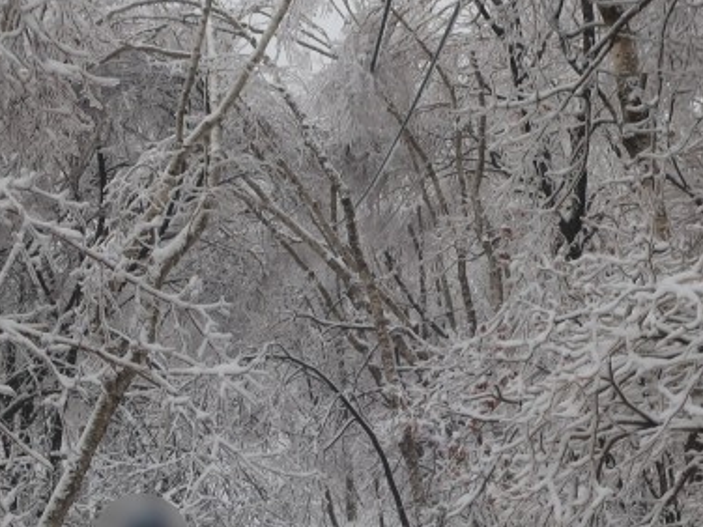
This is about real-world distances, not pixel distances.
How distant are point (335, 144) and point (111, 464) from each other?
4.68 meters

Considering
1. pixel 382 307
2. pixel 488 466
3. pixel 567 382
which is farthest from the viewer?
pixel 382 307

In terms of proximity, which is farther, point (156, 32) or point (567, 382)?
point (156, 32)

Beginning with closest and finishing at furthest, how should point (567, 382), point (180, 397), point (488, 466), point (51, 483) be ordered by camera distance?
point (567, 382) < point (488, 466) < point (180, 397) < point (51, 483)

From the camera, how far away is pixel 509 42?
978 cm

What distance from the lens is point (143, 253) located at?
1055 cm

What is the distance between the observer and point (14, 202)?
538 centimetres

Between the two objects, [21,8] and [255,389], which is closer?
[21,8]

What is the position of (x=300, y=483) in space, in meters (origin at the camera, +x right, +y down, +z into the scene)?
(-0.66, 2.81, 14.38)

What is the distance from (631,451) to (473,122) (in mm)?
8633

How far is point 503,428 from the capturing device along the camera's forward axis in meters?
6.04

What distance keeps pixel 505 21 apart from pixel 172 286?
16.0 feet

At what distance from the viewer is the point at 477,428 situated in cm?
713

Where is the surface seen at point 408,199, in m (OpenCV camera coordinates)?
(0.74, -0.81, 14.73)

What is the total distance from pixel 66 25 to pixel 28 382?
7.13 m

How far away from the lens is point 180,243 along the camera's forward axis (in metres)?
8.02

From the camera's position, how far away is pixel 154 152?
9.70 m

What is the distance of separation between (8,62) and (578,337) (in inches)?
99.3

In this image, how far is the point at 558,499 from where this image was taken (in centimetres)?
440

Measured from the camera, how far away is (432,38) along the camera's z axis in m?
13.3

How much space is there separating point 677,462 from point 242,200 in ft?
30.5

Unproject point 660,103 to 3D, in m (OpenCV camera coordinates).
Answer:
(1.53, -0.78, 5.71)

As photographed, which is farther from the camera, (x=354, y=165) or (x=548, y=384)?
(x=354, y=165)
